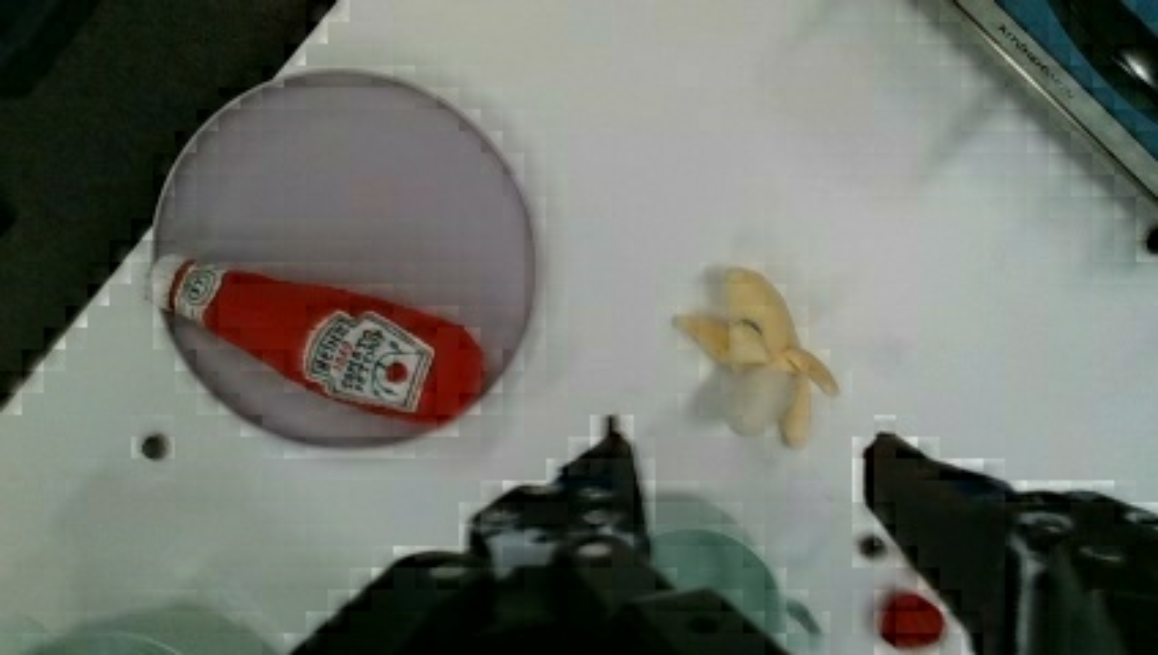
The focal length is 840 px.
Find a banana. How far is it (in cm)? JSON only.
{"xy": [755, 353], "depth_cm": 56.5}
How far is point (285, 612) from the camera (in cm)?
56.6
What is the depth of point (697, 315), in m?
0.57
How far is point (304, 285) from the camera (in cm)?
52.8
